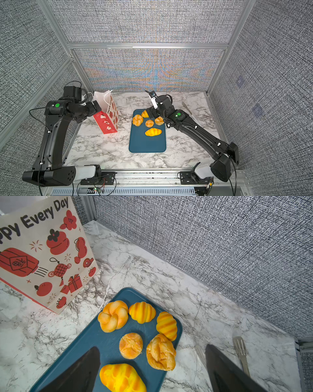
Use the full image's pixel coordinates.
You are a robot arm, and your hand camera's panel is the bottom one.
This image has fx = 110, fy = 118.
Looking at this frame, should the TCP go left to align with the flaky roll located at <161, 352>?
no
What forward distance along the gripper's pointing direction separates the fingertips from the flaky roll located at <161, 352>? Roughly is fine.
about 14 centimetres
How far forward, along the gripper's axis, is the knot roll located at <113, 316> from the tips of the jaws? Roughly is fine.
about 21 centimetres
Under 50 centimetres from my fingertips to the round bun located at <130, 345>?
yes
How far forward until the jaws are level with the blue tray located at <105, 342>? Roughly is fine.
about 17 centimetres
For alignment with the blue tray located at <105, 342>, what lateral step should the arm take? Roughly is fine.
left: 15 centimetres
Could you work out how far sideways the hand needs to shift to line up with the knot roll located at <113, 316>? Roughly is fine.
left: 13 centimetres
